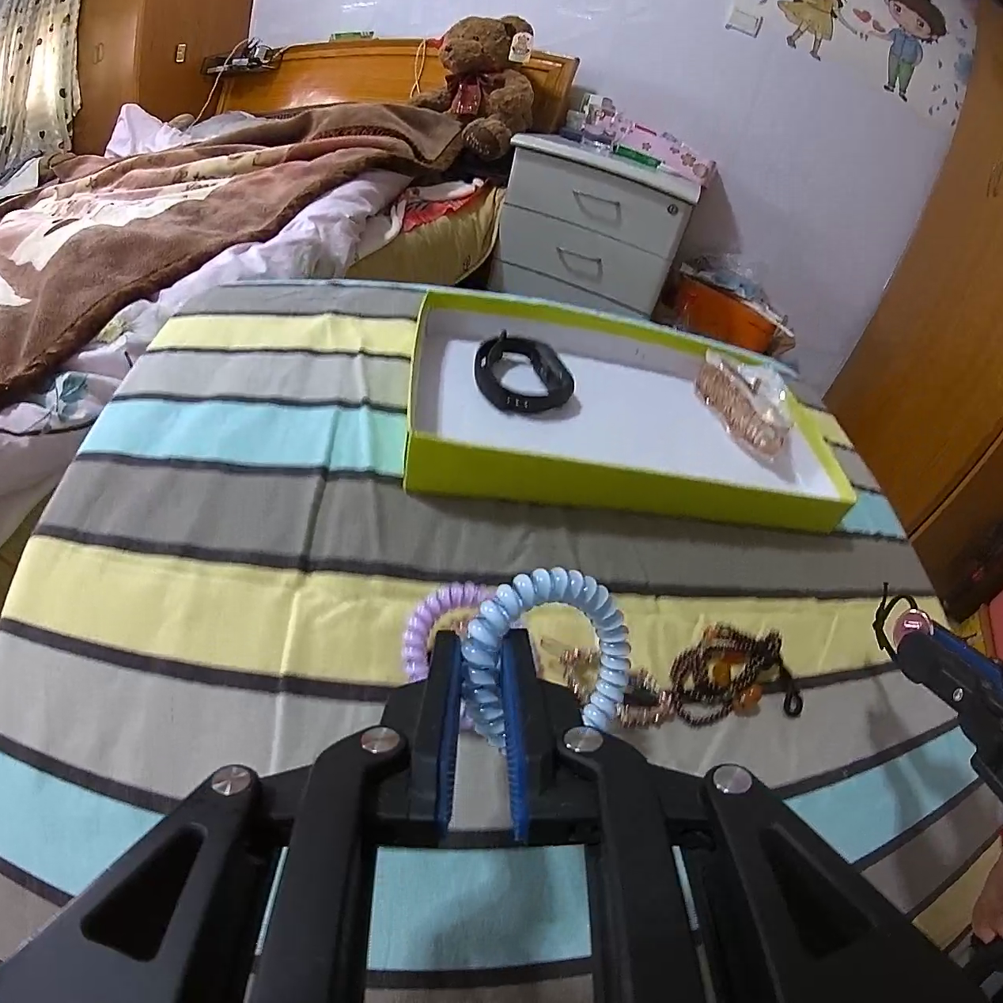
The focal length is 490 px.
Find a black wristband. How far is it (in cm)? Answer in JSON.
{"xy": [540, 354], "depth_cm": 28.7}
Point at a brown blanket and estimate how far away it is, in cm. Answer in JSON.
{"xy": [114, 255], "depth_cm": 42.3}
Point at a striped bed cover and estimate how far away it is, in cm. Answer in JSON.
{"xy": [228, 562], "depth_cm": 18.3}
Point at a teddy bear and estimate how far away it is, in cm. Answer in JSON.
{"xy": [501, 111], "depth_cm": 82.6}
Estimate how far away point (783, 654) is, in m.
0.20
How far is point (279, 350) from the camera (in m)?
0.28
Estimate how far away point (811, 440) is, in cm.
28.8
